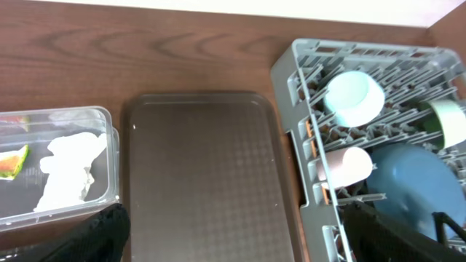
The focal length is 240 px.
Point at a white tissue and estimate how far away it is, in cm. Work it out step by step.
Location: (76, 148)
Endpoints: (67, 206), (75, 134)
Size in the image = √((75 − 67)² + (206 − 134)²) = 72 px
Real size ≈ 10.5 cm
Depth = focal length × real size / size in the image = 240 × 10.5 / 72 = 35.0 cm
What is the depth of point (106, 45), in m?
0.467
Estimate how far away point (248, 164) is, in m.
0.462
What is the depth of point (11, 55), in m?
0.414
